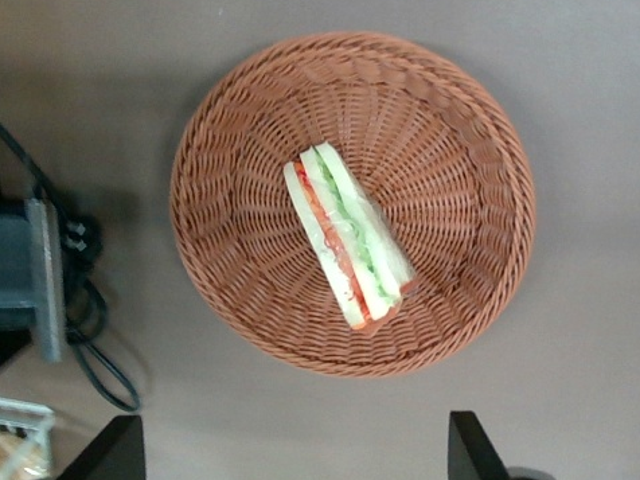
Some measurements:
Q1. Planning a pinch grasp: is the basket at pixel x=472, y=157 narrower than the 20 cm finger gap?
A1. No

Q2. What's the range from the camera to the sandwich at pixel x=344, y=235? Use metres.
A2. About 0.38 m.

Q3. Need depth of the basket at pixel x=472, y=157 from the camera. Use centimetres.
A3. 43 cm.

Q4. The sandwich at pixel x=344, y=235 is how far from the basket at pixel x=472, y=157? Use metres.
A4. Roughly 0.13 m in a straight line.

